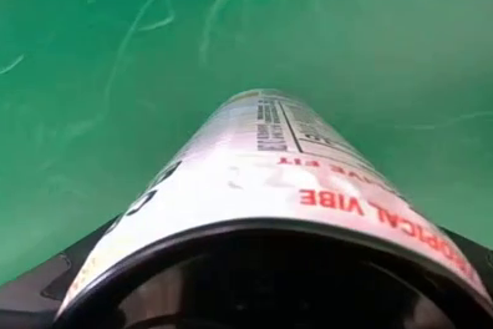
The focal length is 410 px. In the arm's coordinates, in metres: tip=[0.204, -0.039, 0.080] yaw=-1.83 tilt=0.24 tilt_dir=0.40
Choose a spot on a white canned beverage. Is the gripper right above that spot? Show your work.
White canned beverage: at (273, 182)
Where the gripper would land: (273, 225)
Gap right in the picture ~ 0.002 m
Gap up in the picture ~ 0.019 m
Picture right, in the arm's axes = (cos(yaw), sin(yaw)) = (cos(-1.83), sin(-1.83)) = (-0.256, -0.967)
Picture up, in the arm's axes = (-sin(yaw), cos(yaw)) = (0.967, -0.256)
Move = gap right * picture right + gap up * picture up = 0.002 * (-0.256, -0.967) + 0.019 * (0.967, -0.256) = (0.018, -0.007) m
New position = tip + move = (0.204, -0.039) + (0.018, -0.007) = (0.222, -0.046) m
Distance to move = sqrt(0.018**2 + (-0.007)**2) = 0.019 m
Lined up (within 0.02 m)? 0.019 < 0.02, so yes
